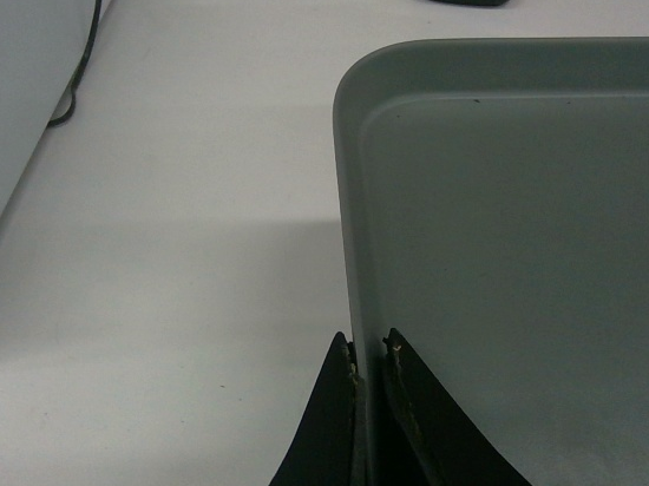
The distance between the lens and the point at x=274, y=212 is 26 cm.
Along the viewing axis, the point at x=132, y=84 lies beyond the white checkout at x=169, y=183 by 7 cm.
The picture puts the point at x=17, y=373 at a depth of 20 cm.
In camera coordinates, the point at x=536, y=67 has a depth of 15 cm.
